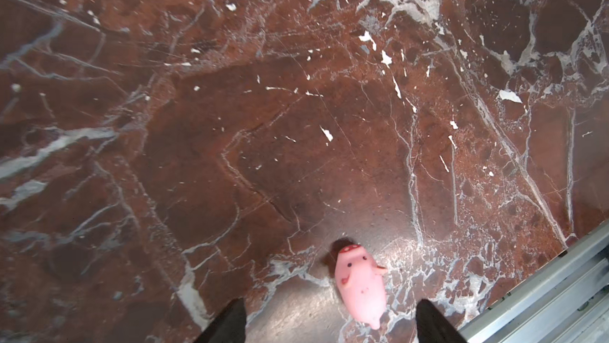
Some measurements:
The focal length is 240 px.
Q1. I need the width of the pink pig.
[A] 0.6 inches
[B] 1.2 inches
[C] 0.3 inches
A1. B

